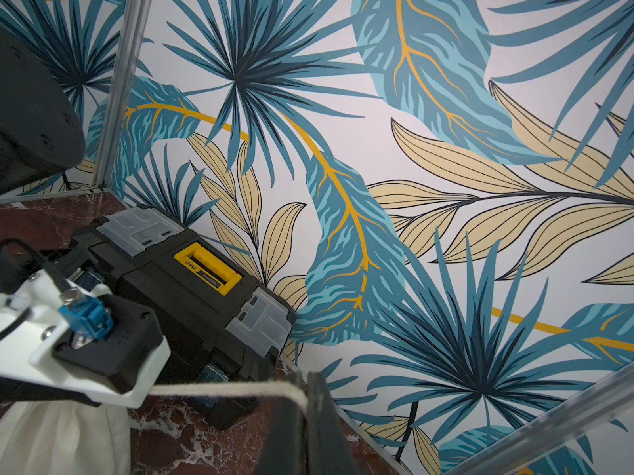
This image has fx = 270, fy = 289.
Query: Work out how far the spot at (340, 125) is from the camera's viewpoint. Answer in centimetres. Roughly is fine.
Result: approx. 55 centimeters
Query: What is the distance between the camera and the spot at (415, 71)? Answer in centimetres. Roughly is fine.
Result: approx. 49 centimeters
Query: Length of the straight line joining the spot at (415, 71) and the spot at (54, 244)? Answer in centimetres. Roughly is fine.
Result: approx. 82 centimeters
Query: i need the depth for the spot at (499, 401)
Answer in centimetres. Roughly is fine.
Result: approx. 58 centimeters
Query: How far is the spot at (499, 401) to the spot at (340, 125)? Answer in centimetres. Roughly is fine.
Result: approx. 63 centimeters
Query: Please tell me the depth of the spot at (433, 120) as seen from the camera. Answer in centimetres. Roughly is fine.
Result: approx. 50 centimeters
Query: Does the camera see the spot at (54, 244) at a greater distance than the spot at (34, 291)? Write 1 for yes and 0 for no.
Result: 1
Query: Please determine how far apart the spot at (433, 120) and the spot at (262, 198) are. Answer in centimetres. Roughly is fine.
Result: approx. 39 centimeters
